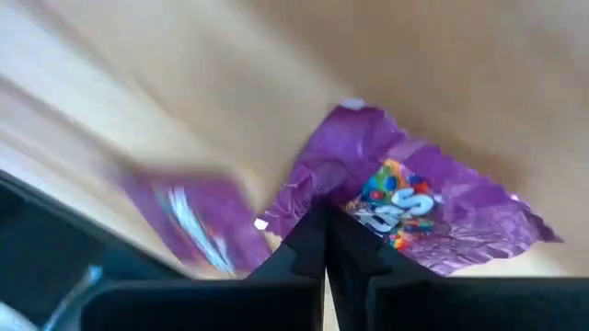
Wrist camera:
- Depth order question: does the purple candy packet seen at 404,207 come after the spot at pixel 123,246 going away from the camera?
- no
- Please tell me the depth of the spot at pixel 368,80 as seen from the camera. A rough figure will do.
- 8 centimetres
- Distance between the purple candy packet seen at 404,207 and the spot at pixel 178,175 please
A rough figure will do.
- 9 centimetres
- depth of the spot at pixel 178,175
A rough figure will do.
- 13 centimetres
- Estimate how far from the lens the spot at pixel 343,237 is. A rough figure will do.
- 8 centimetres
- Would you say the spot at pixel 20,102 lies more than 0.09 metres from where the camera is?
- yes
